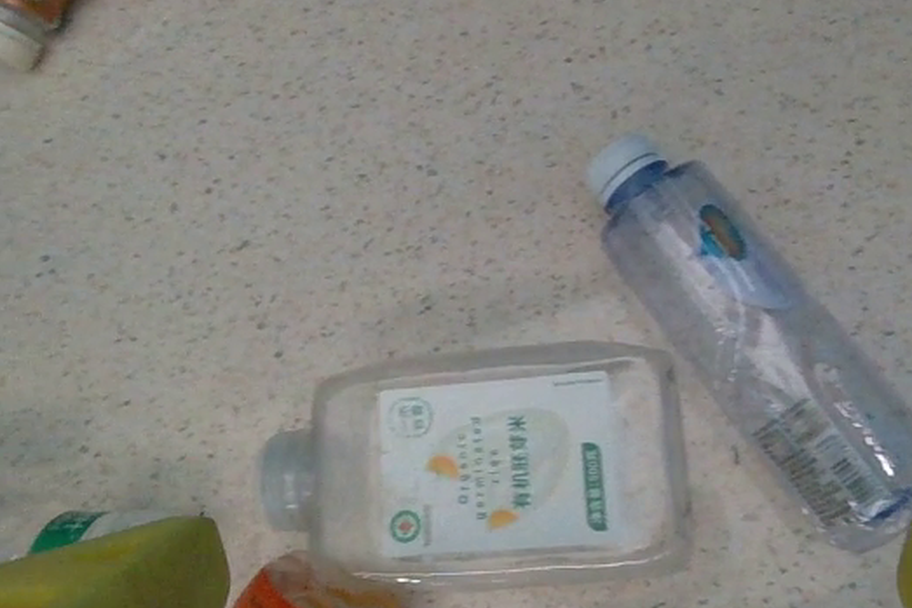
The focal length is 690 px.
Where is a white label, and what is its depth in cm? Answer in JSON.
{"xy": [487, 464], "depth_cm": 24.6}
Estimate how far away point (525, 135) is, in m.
0.34
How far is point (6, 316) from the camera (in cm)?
34.3
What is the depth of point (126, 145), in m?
0.36
